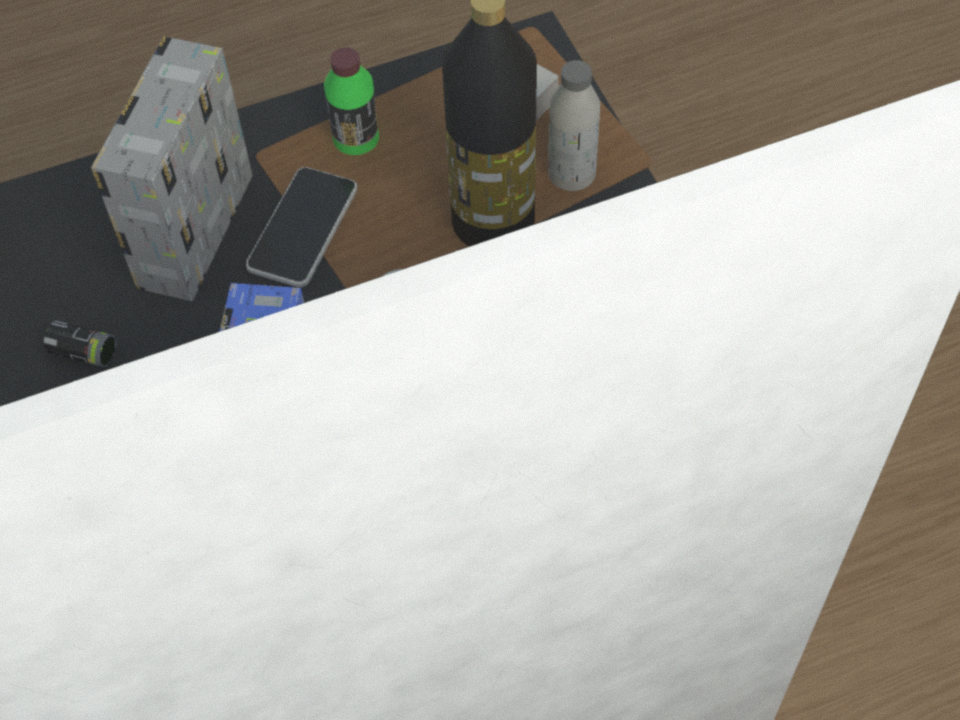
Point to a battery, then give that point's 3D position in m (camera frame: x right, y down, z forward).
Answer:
(79, 343), at (-0.393, -0.016, 1.461)

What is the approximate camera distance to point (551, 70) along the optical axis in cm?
168.1

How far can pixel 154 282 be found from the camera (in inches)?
59.53

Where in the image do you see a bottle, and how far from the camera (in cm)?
[573, 129], 150.4 cm

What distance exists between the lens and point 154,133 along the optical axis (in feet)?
4.557

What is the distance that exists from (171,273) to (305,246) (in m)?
0.143

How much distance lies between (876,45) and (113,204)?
1906 millimetres

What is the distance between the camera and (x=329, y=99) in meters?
1.560

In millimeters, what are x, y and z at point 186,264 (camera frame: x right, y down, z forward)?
(-292, -95, 1483)

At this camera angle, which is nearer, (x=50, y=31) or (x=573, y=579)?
(x=573, y=579)

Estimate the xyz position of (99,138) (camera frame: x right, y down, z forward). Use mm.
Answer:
(-717, -417, 2804)

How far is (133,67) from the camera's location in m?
2.900

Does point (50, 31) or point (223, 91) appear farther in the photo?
point (50, 31)

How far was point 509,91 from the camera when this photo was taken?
134.9cm

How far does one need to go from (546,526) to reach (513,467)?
0.386 ft

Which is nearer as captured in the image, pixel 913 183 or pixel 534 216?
pixel 913 183

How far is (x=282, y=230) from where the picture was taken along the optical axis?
1.557m

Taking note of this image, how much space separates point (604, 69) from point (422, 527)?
1.952 metres

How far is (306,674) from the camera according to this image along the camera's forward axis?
1190 millimetres
